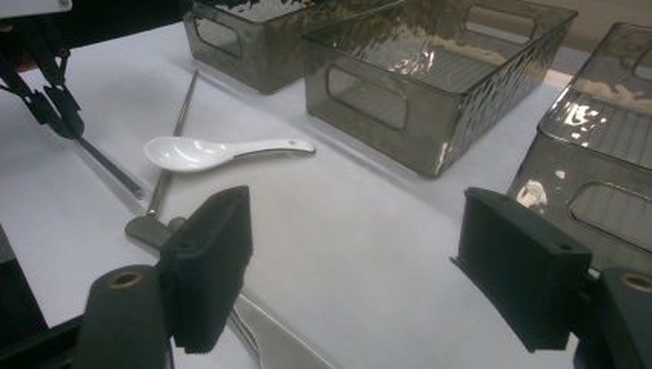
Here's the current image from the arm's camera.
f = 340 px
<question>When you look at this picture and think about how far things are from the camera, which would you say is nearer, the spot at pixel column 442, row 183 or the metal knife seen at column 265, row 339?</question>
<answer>the metal knife seen at column 265, row 339</answer>
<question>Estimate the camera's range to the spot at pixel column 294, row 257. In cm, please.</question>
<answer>roughly 21.6cm</answer>
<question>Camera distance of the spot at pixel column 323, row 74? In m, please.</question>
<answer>roughly 0.290m</answer>
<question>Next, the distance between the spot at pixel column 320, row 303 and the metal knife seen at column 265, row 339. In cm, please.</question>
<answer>roughly 3.6cm</answer>
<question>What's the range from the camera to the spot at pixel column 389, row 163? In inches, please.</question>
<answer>roughly 11.2in</answer>
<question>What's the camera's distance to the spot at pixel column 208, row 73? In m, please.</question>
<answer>roughly 0.401m</answer>
